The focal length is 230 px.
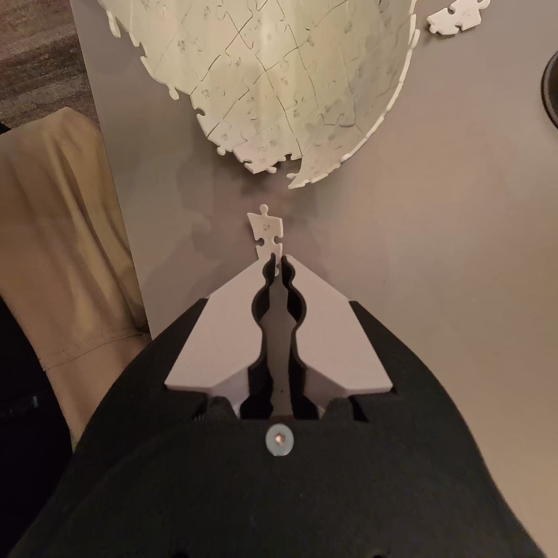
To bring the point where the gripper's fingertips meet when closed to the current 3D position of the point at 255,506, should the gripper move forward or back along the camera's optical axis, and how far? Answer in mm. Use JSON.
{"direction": "back", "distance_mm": 112}

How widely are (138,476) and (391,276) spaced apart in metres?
0.16

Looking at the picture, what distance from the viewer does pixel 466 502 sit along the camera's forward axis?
42 millimetres

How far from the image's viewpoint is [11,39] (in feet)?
3.32

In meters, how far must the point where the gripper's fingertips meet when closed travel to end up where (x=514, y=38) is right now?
0.23

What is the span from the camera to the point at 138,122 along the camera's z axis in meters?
0.18

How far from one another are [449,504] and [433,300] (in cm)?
13.6

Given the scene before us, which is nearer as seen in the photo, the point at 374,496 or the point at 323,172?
the point at 374,496

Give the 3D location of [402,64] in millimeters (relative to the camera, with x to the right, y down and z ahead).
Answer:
(55, -95, 103)

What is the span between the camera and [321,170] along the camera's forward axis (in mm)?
127

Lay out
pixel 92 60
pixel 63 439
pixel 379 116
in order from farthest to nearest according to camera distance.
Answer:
pixel 92 60 → pixel 63 439 → pixel 379 116

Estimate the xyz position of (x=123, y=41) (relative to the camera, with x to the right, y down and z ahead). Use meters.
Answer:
(-0.122, -0.186, 0.184)

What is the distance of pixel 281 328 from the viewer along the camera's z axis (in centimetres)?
15.7

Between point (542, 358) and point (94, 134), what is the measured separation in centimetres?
37.7

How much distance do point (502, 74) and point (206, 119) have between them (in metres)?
0.21

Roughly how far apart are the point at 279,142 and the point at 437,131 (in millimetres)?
111

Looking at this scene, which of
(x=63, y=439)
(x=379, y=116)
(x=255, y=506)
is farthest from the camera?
(x=63, y=439)

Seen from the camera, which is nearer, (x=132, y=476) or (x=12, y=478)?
(x=132, y=476)

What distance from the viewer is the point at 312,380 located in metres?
0.07

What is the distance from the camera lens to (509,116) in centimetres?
16.3

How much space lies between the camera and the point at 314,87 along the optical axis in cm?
15.2

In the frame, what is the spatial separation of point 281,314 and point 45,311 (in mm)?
171

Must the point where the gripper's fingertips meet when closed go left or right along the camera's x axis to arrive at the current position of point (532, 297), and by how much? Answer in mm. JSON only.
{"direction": "right", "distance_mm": 163}

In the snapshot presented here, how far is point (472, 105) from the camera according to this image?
0.17 m

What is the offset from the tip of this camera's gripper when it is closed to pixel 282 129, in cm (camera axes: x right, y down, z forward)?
(0.2, -8.9, 1.0)

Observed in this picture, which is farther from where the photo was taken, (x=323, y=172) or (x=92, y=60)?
(x=92, y=60)

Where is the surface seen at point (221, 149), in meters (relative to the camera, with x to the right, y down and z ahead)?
(-0.037, -0.083, 0.150)
